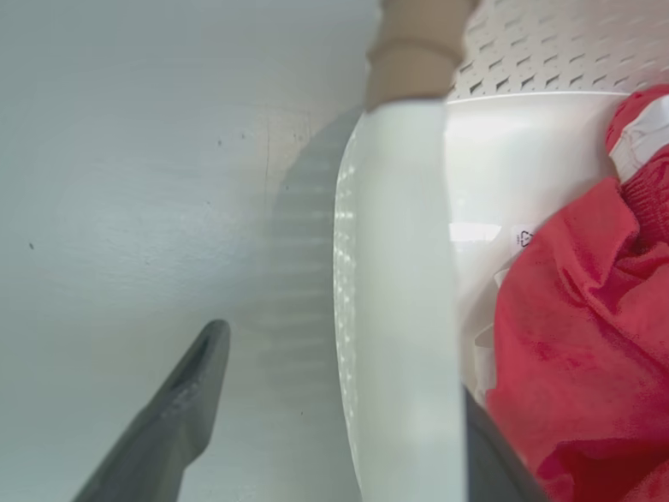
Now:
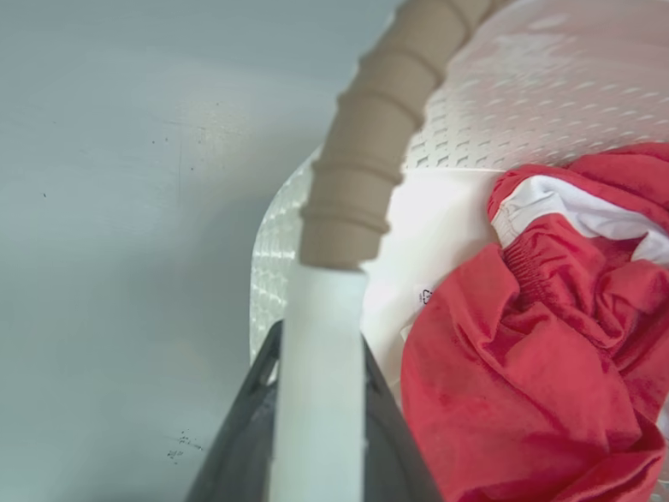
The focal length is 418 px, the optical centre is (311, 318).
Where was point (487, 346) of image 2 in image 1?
moved
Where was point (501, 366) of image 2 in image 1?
moved
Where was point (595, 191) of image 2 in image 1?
moved
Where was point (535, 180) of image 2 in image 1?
moved
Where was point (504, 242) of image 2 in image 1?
moved
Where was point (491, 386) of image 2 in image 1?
moved
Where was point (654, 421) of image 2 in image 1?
moved
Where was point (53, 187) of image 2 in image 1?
[165, 283]
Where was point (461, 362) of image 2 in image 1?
moved
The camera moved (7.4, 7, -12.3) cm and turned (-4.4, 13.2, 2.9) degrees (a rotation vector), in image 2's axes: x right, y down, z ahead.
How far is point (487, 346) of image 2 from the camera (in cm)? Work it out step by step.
Same point in image 1: it moved, so can't triangulate
Estimated depth ≈ 17.9 cm
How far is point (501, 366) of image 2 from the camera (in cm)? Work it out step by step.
Same point in image 1: it moved, so can't triangulate
Estimated depth ≈ 17.3 cm
